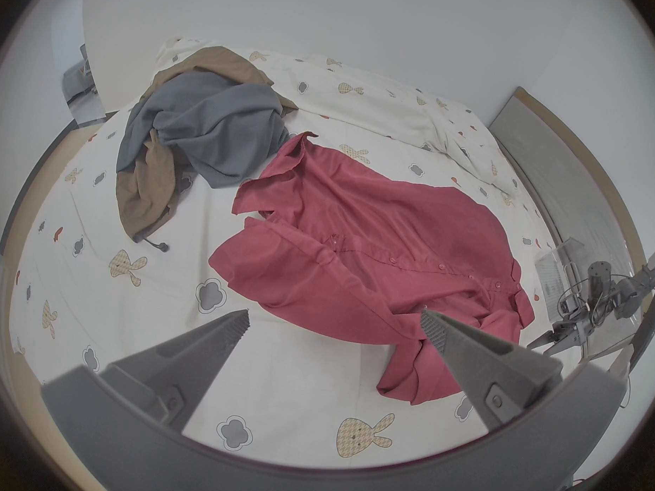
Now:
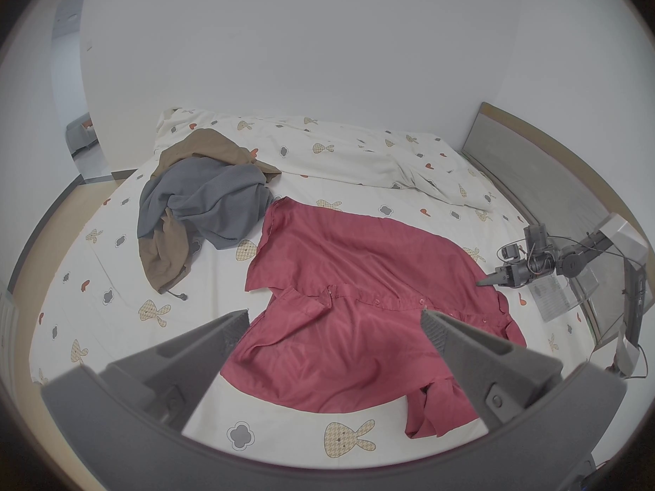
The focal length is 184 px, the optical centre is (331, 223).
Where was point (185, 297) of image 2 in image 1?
[166, 248]
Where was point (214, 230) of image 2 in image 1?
[210, 162]
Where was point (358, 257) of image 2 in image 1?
[389, 216]
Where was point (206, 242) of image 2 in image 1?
[199, 178]
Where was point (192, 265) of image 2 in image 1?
[178, 207]
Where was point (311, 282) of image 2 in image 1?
[333, 239]
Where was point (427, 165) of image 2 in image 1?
[460, 132]
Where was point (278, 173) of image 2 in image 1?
[294, 109]
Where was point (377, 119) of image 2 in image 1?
[407, 75]
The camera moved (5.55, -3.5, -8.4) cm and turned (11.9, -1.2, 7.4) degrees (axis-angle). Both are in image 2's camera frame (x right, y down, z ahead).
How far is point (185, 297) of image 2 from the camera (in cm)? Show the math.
In image 1: (166, 248)
Lens distortion: too large to triangulate
Estimated depth: about 29.1 cm
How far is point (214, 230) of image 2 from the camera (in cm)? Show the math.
In image 1: (210, 162)
Lens distortion: too large to triangulate
Estimated depth: about 37.0 cm
